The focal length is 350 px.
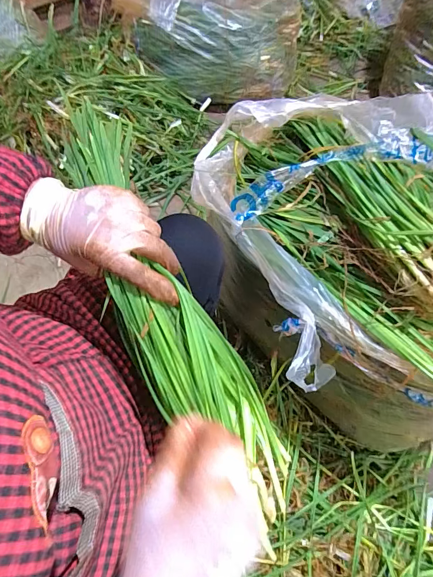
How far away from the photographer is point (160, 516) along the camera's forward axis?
21.5cm

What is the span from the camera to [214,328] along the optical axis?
36.4cm

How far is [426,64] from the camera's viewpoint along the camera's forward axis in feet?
3.570

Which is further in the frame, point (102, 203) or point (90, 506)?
point (102, 203)

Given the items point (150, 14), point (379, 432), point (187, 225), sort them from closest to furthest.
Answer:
point (187, 225) → point (379, 432) → point (150, 14)

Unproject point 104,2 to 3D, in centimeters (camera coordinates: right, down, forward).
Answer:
(-46.1, -117.2, 145.5)

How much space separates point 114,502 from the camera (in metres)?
0.333

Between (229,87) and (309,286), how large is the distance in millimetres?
969

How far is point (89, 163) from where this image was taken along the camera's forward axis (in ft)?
1.273

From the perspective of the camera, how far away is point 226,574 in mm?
216

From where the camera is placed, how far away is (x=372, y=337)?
0.444 m

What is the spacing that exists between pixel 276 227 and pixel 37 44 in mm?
1159

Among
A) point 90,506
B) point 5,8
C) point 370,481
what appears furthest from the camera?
point 5,8

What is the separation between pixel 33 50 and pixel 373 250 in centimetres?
125.9

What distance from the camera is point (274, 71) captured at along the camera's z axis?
1.170 m

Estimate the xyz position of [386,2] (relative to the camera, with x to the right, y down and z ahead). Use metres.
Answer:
(0.744, -1.253, 1.553)

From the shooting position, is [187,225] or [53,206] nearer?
[53,206]

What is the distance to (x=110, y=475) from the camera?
0.316 metres

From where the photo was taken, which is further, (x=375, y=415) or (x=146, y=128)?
(x=146, y=128)

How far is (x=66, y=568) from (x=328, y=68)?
66.22 inches

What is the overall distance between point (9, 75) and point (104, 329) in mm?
1040

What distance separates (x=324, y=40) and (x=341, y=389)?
4.901 ft

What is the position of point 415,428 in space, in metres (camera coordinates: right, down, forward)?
(0.313, 0.220, 0.557)
